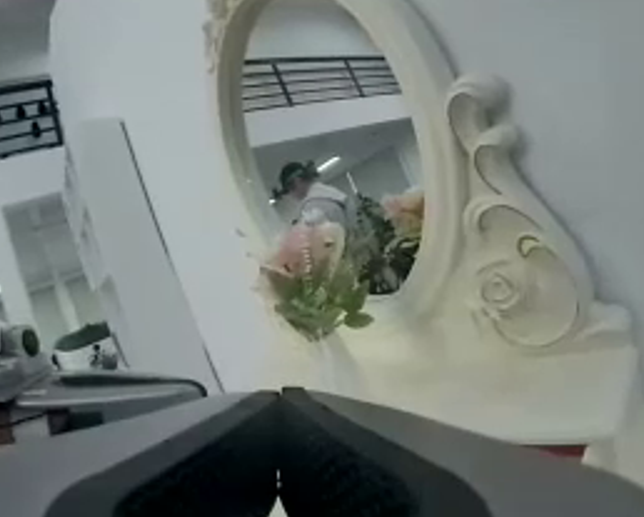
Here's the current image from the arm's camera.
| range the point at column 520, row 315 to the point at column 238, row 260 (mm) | 741 |
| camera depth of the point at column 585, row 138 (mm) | 343 |
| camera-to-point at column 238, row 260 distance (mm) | 1004 |
